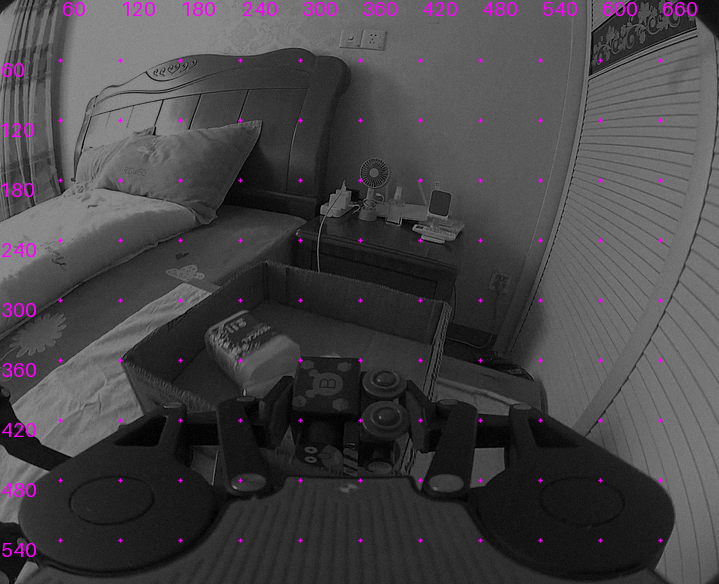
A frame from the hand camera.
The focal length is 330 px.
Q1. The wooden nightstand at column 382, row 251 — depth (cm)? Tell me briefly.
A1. Around 89.8 cm.

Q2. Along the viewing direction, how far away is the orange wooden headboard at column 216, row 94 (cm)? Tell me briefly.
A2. 108.9 cm from the camera.

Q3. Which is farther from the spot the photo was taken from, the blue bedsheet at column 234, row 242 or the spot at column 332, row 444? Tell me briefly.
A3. The blue bedsheet at column 234, row 242, I'd say.

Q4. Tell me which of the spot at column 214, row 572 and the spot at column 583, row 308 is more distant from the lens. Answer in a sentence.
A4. The spot at column 583, row 308 is further.

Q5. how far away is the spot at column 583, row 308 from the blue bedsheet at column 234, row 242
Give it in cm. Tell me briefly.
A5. Roughly 93.5 cm.

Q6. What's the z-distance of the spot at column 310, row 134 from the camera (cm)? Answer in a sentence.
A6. It's about 101.3 cm away.

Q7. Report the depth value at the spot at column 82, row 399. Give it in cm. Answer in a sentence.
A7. That's 27.9 cm.

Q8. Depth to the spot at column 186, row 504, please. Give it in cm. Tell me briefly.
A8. Looks like 4.4 cm.

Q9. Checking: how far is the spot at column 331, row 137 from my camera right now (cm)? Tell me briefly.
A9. Roughly 116.2 cm from the viewpoint.

